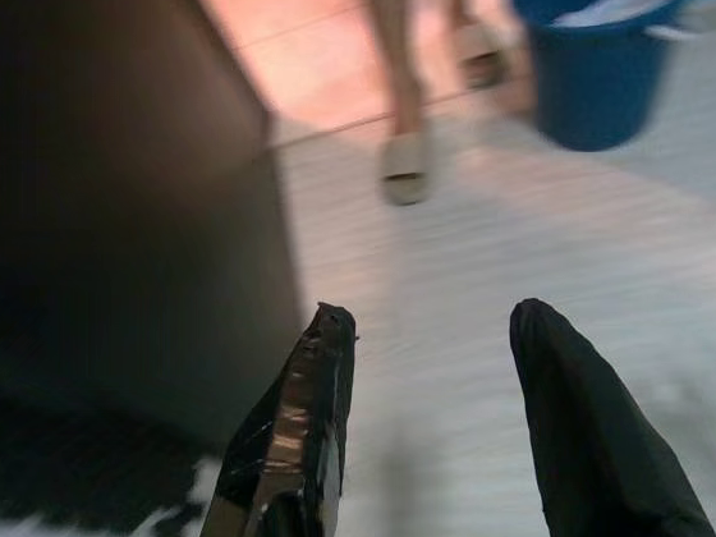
Range to the surface at 563,191? (in inches) Round it. Just the number. -> 35
Not the pixel distance, the real one: how far is the surface at 563,191 from the surface at 519,120? (in inches) Round it. Just the number. -> 7
the depth at the surface at 386,405? (in inches) Round it. Just the number. -> 31
How far is the surface at 544,348 located from the surface at 382,3? (in inches) Round it. Just the number. -> 36
the depth at the surface at 567,352? (in inches) Round it. Just the number. -> 3
